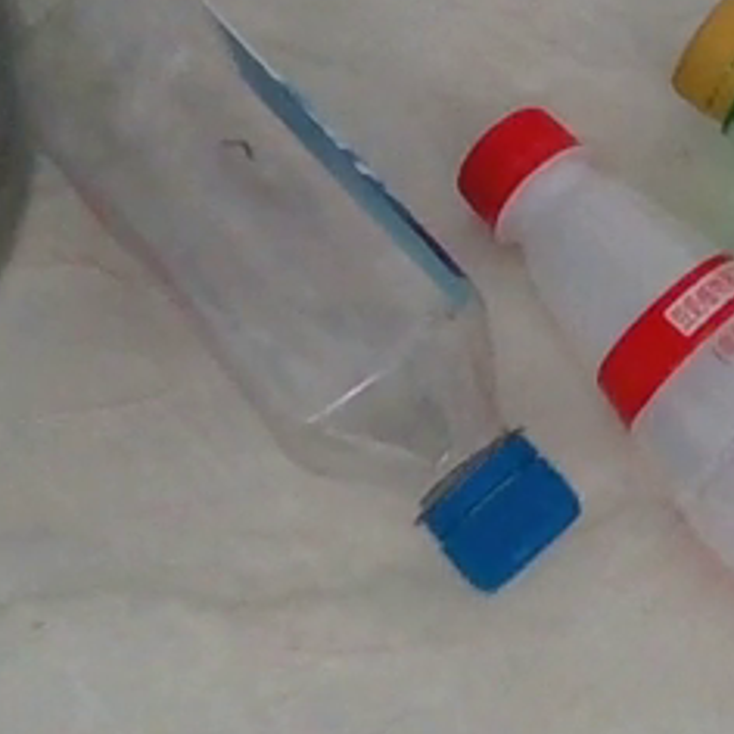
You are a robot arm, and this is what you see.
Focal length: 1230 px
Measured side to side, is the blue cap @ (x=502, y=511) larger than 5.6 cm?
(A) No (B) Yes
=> (A) No
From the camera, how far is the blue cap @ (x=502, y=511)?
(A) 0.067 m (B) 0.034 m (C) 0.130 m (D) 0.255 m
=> (D) 0.255 m
